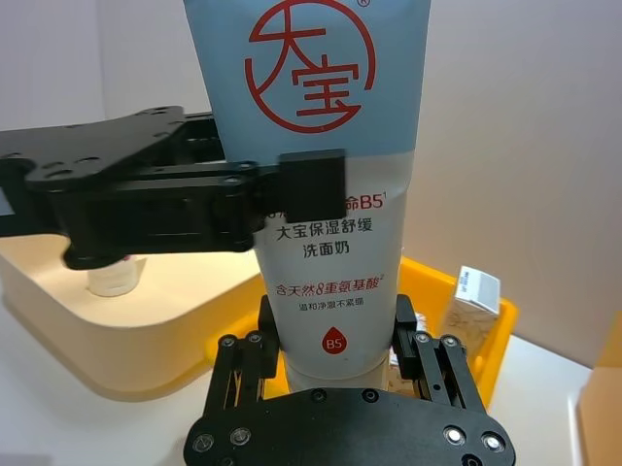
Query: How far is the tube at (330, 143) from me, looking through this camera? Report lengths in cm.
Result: 12.1cm
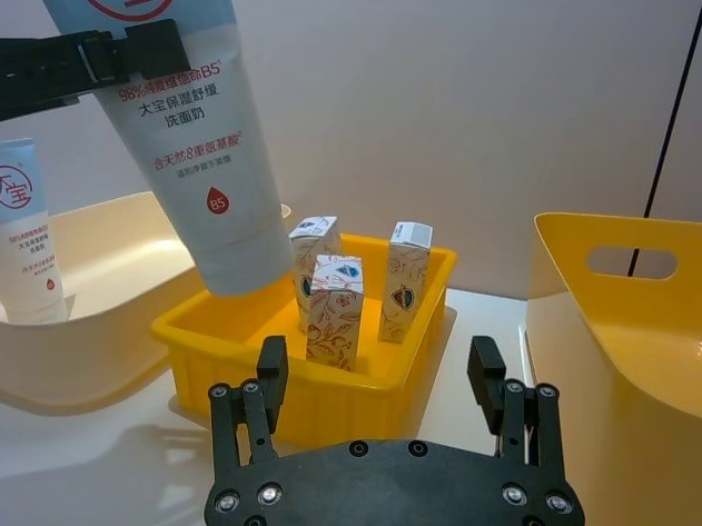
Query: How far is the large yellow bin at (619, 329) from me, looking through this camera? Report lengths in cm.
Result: 43.4cm
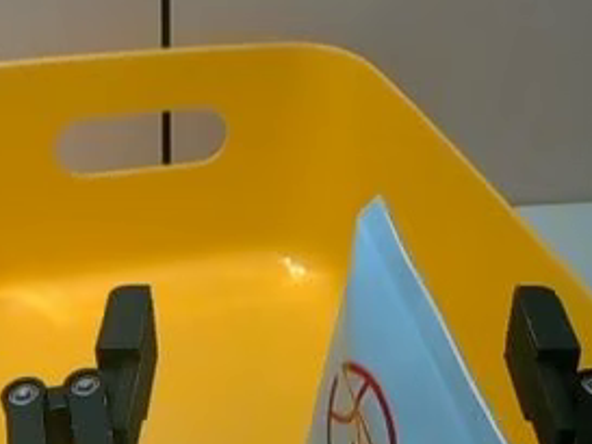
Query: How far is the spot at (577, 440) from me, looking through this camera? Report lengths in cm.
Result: 14.4cm
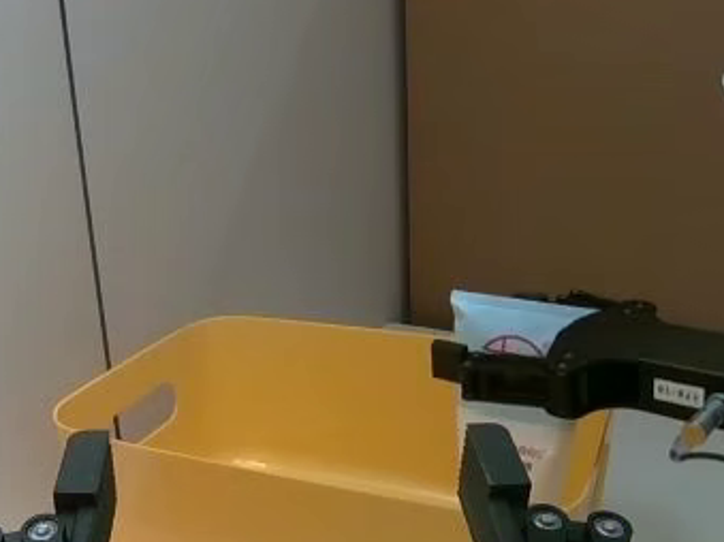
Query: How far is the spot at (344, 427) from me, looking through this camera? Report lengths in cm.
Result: 61.3cm
